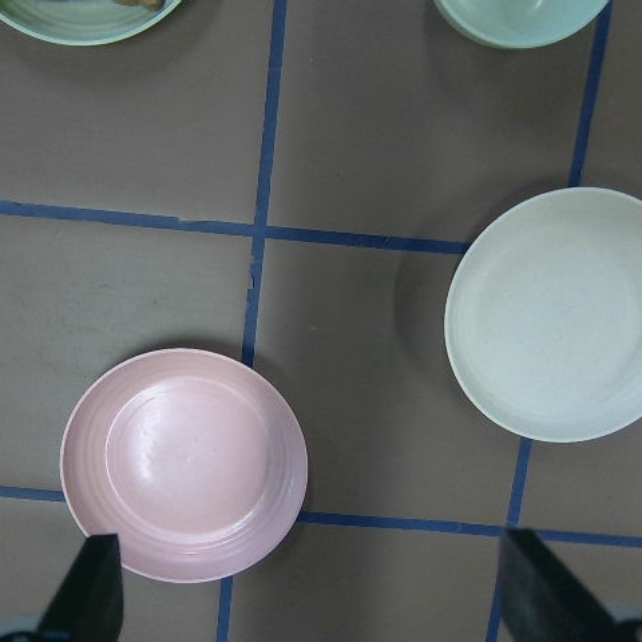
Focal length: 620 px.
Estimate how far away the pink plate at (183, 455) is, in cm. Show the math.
True span ≈ 20.0 cm
Edge pixels: (98, 380), (269, 551)
Span in the image = √((269 - 98)² + (551 - 380)²) = 242 px
Depth = focal length · true span / span in the image = 620 · 20.0 / 242 = 51.2 cm
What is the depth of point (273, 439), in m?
0.521
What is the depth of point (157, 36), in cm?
46.7
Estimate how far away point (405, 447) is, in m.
0.525
